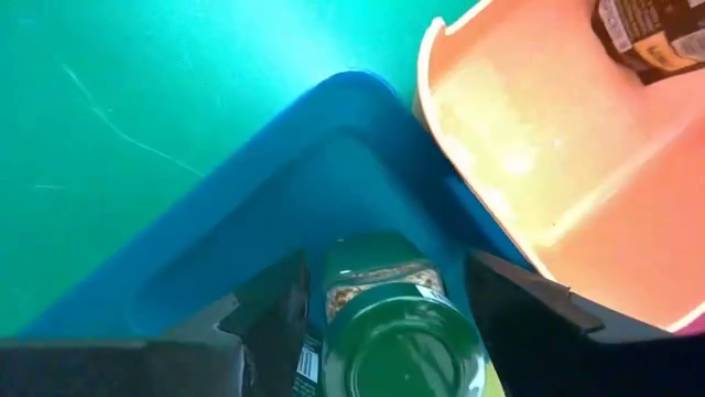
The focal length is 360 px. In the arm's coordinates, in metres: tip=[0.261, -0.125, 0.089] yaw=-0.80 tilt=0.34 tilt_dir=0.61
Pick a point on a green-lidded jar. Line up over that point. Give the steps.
Green-lidded jar: pixel (402, 338)
Going straight down, the gripper lands at: (365, 228)
Error right in the image ≈ 0.002 m
Error up in the image ≈ -0.018 m
Image right, in the arm's axes = (cos(yaw), sin(yaw)) = (cos(-0.80), sin(-0.80)) = (0.697, -0.717)
Image up, in the arm's axes = (-sin(yaw), cos(yaw)) = (0.717, 0.697)
Move = error right * image right + error up * image up = 0.002 * (0.697, -0.717) + (-0.018) * (0.717, 0.697) = (-0.012, -0.014) m
Target = tip + move = (0.261, -0.125) + (-0.012, -0.014) = (0.249, -0.139) m
Length of the move = sqrt((-0.012)^2 + (-0.014)^2) = 0.018 m
Lined up before the move (within 0.02 m)? 0.018 < 0.02, so yes
